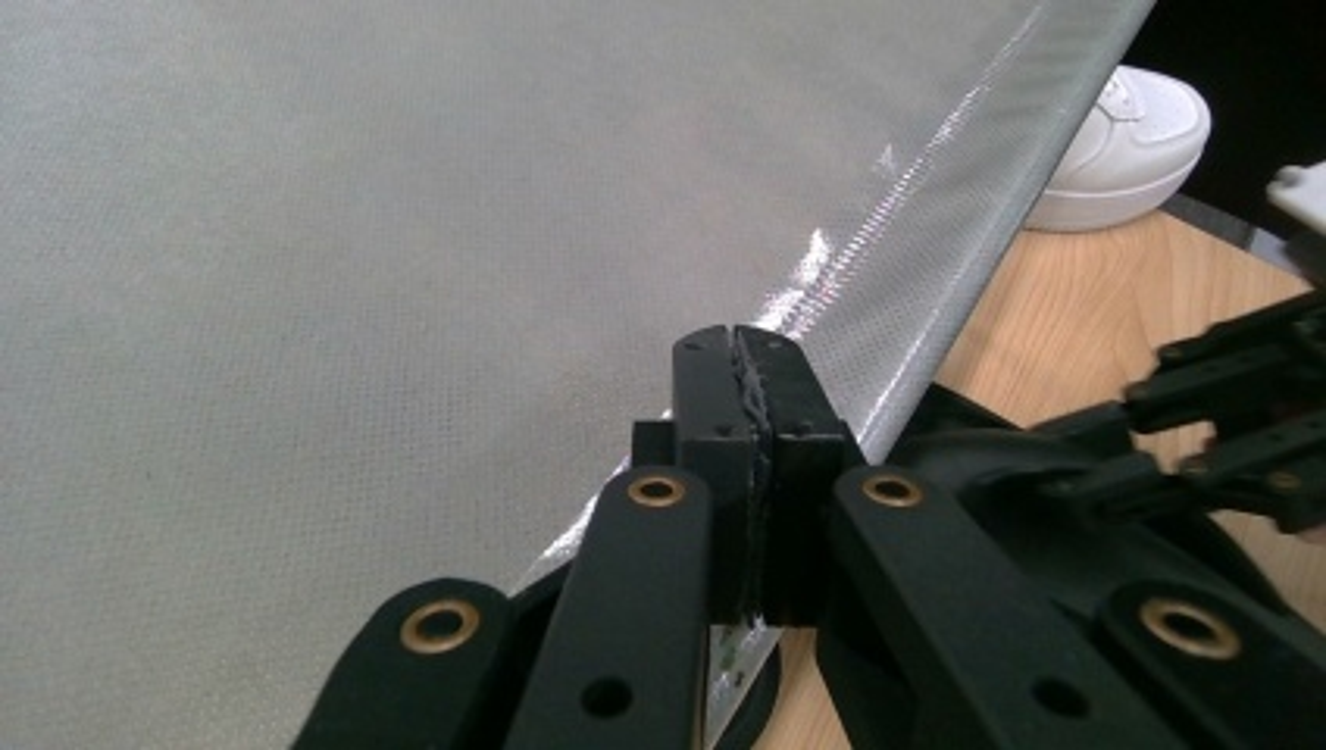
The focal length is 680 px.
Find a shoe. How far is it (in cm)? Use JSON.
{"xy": [1133, 148], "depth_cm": 39.5}
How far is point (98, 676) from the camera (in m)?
0.09
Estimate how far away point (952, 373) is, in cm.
36.3
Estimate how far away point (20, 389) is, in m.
0.11
